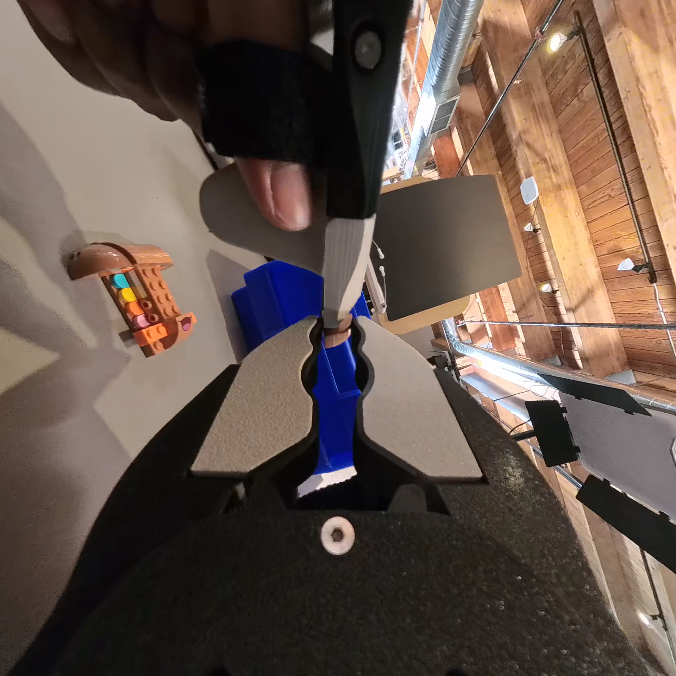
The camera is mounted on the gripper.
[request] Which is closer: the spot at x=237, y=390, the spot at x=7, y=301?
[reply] the spot at x=237, y=390
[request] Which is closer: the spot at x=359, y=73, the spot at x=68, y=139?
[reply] the spot at x=359, y=73
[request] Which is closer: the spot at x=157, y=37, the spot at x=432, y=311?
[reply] the spot at x=157, y=37
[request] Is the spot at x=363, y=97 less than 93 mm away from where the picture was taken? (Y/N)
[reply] Y
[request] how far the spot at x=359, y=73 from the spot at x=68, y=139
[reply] 191 mm
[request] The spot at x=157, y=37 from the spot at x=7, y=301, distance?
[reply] 108 mm
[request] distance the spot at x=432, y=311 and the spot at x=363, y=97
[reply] 651 mm
